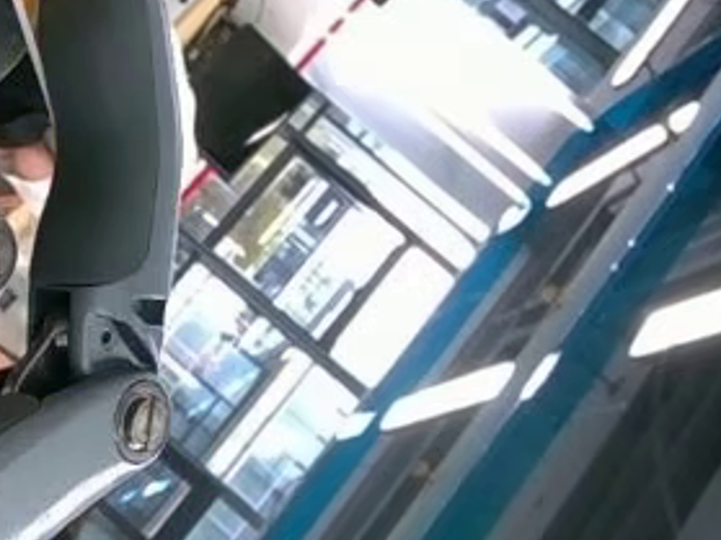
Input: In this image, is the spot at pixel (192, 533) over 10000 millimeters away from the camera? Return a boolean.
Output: False
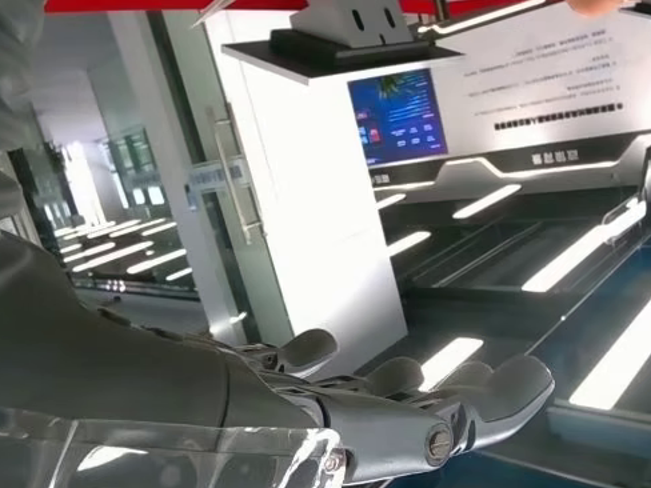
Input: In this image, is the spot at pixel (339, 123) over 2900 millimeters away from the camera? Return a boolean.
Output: True
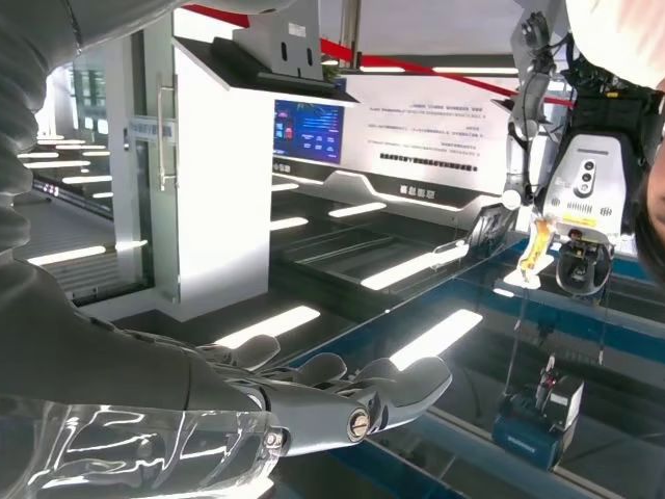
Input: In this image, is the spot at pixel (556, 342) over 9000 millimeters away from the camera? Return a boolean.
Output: False
